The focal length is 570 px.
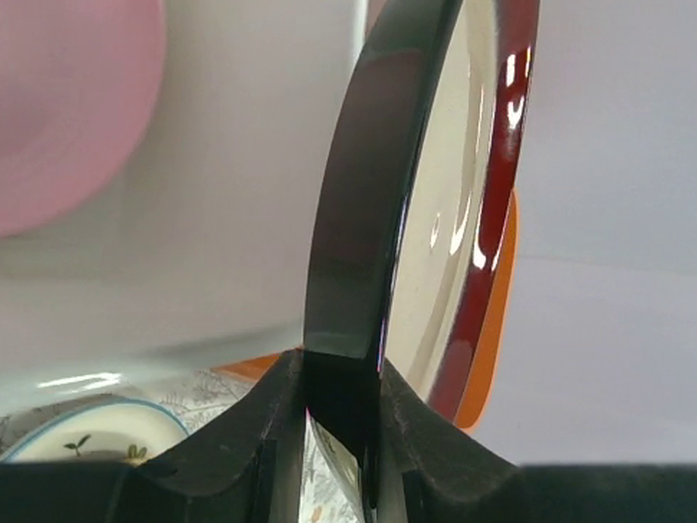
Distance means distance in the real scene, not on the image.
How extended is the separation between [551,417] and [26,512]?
39.38 inches

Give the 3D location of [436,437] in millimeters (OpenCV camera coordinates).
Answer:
(14, 27, 86)

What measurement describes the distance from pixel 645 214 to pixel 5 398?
0.79 meters

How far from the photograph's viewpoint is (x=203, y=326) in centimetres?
23.4

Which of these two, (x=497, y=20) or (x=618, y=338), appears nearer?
(x=497, y=20)

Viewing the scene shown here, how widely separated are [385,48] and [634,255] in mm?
880

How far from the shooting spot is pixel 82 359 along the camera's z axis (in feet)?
0.54

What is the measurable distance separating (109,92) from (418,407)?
0.888ft

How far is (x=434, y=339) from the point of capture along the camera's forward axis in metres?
0.24

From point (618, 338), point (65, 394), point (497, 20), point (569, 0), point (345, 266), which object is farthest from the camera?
point (618, 338)

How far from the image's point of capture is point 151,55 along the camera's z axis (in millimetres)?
318

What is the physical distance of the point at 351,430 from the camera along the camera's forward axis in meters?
0.12

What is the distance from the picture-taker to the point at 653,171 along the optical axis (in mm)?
674

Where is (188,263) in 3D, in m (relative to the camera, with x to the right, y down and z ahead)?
(-0.088, 0.001, 0.311)

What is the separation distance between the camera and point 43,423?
1.090 feet

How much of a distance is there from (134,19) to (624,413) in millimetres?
888

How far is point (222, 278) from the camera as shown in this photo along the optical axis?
0.982 ft

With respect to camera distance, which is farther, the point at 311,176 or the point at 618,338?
the point at 618,338

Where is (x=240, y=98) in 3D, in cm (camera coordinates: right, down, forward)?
(-5.9, -8.8, 31.0)

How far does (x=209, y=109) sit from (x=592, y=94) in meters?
0.46

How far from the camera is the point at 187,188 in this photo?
32.3 cm

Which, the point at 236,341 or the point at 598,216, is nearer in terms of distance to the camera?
the point at 236,341

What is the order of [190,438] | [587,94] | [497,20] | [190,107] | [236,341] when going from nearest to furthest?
[190,438], [497,20], [236,341], [190,107], [587,94]
